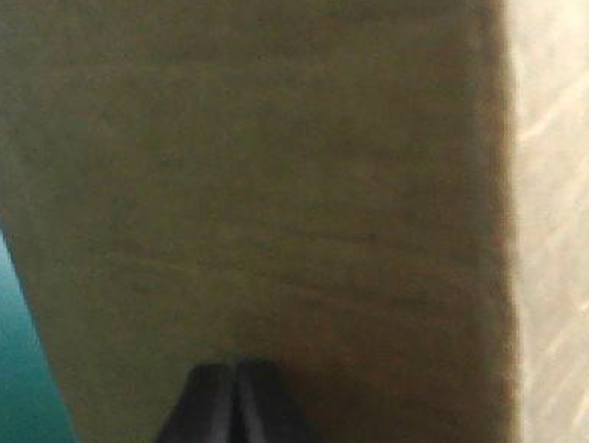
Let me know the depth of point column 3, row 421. Approximately 35.8 cm.
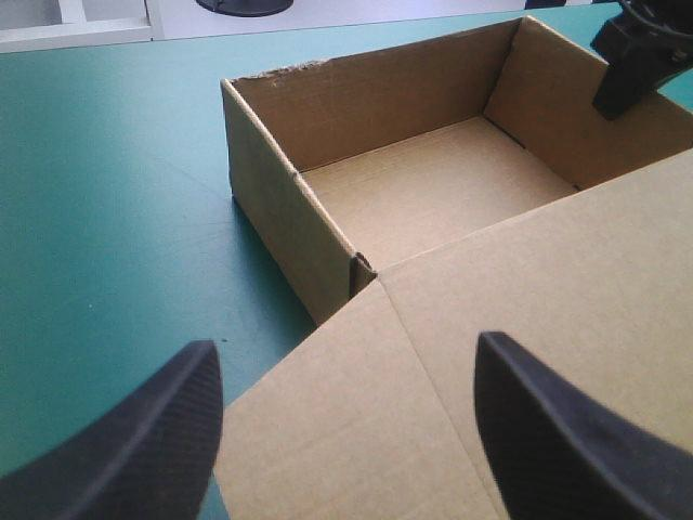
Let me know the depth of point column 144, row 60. Approximately 57.1 cm.
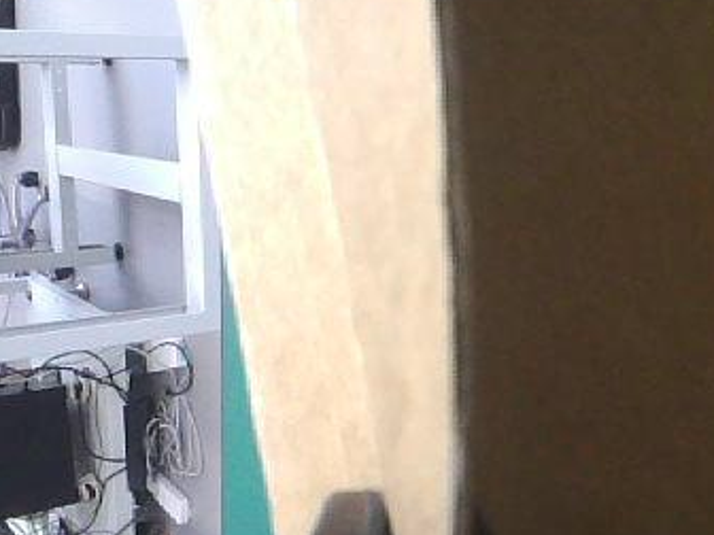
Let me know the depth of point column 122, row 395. Approximately 252.0 cm.
